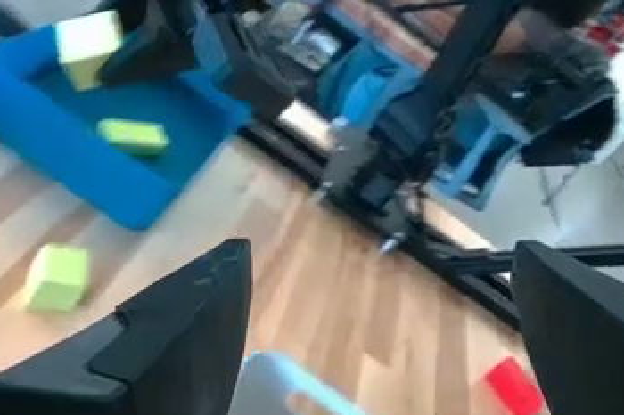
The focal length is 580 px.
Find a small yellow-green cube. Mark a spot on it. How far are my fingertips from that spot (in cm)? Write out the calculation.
Where the fingertips would meet: pixel (394, 270), depth ~ 11.0 cm
Small yellow-green cube: pixel (57, 271), depth ~ 38.4 cm
Forward = object depth - fingertip depth = 38.4 - 11.0 = 27.4 cm
Right of the fingertips ~ -19.9 cm
Down from the fingertips ~ 4.9 cm
Total distance = sqrt(forward**2 + right**2 + down**2) = sqrt(27.4**2 + (-19.9)**2 + 4.9**2) = 34.2 cm
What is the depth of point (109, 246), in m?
0.463
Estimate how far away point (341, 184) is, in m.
0.726
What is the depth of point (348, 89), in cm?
217.0
